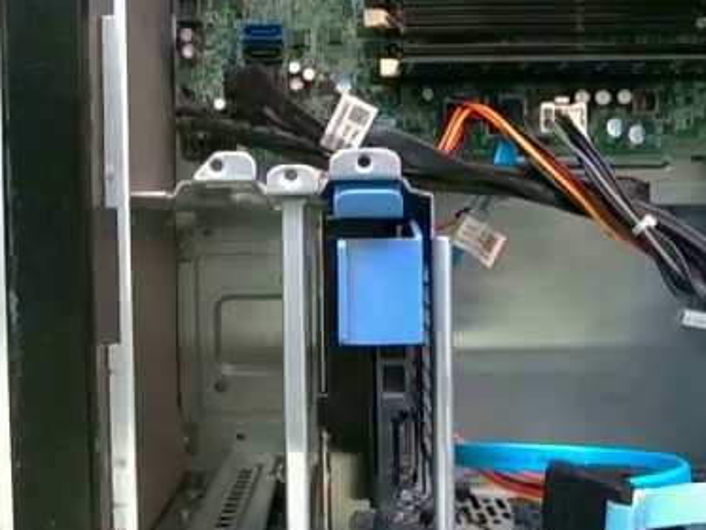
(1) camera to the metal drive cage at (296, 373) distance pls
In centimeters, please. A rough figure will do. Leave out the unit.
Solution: 19
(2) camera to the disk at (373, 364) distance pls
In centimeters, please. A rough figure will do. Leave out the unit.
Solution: 19
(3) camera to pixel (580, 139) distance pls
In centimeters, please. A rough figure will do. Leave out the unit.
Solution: 28
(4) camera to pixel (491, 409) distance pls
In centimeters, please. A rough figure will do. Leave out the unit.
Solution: 34
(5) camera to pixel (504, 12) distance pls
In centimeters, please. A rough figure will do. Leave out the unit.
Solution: 31
